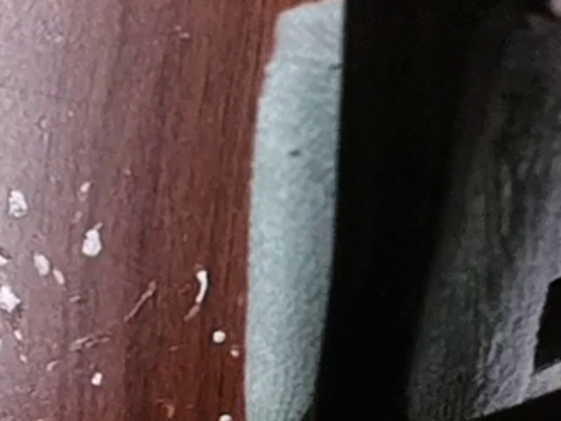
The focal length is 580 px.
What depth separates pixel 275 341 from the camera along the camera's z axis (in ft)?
0.300

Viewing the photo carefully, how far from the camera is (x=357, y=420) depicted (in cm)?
6.1

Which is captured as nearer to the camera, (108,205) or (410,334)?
(410,334)

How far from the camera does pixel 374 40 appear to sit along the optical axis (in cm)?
3.9

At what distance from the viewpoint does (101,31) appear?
83 mm

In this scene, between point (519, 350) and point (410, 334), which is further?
point (519, 350)

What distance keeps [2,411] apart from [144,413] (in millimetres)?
25

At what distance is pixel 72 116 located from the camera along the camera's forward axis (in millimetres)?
84

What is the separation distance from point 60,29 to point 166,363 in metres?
0.055

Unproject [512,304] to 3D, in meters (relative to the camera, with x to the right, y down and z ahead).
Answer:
(0.039, 0.016, 0.091)

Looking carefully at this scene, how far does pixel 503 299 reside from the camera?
0.091m

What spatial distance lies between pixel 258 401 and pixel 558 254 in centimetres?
5.7

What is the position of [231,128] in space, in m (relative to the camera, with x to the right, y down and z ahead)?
(-0.008, -0.013, 0.089)

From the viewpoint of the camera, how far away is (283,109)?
0.294ft

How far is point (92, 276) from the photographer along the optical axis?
87 millimetres

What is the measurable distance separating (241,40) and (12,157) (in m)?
0.040

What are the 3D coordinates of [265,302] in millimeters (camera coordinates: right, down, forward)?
(-2, 15, 91)

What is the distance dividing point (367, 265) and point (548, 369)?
0.065 m

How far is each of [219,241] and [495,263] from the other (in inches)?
1.76

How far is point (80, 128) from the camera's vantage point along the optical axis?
3.33 inches
